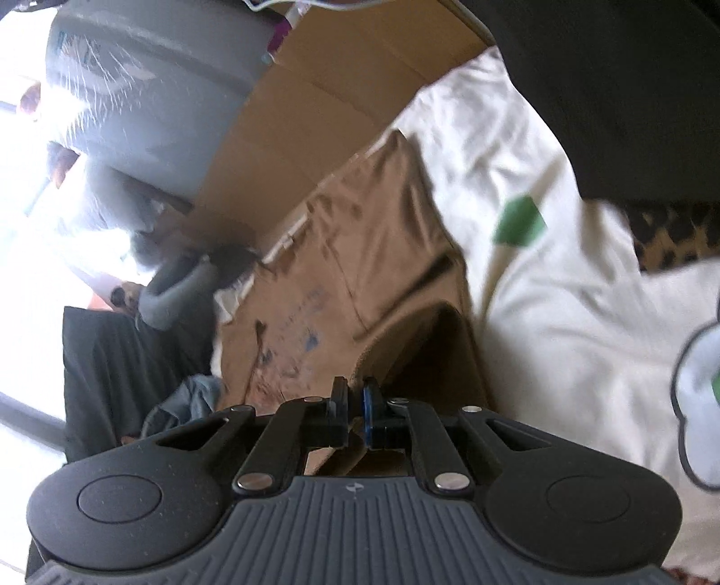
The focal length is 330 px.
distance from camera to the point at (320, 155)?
about 571 millimeters
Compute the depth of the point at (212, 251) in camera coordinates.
about 903 millimeters
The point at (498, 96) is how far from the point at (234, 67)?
about 492 millimeters
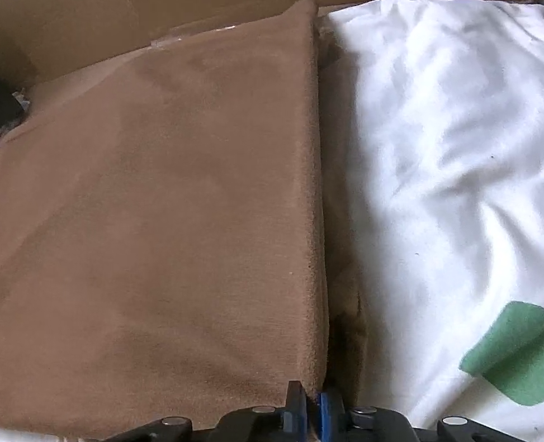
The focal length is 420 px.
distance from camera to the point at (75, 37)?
about 508 millimeters
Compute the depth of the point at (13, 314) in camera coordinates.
about 272 millimeters
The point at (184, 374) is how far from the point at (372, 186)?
about 133 millimeters
